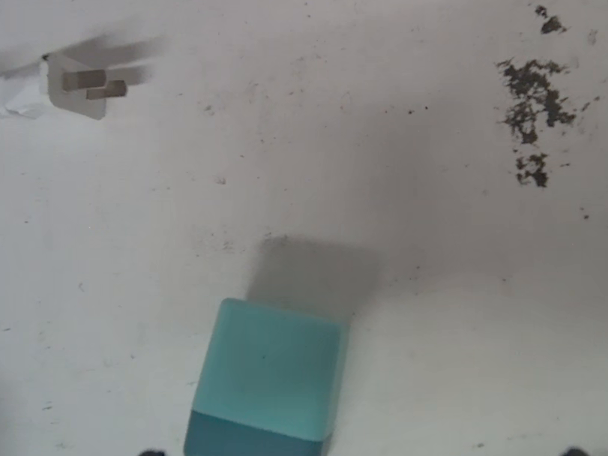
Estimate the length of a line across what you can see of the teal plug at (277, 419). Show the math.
Physical size ≈ 4.2 cm
Edge pixels: (193, 399), (332, 433)
Size in the image = √((332 − 193)² + (433 − 399)²) = 143 px
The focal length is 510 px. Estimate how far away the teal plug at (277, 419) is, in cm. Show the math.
Depth = focal length × physical size / size in the image = 510 × 4.2 / 143 = 15.0 cm
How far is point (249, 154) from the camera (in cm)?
19.5
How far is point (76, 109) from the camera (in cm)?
18.9
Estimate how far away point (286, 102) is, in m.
0.199
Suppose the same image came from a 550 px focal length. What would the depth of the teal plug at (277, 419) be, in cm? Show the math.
Depth = focal length × physical size / size in the image = 550 × 4.2 / 143 = 16.2 cm
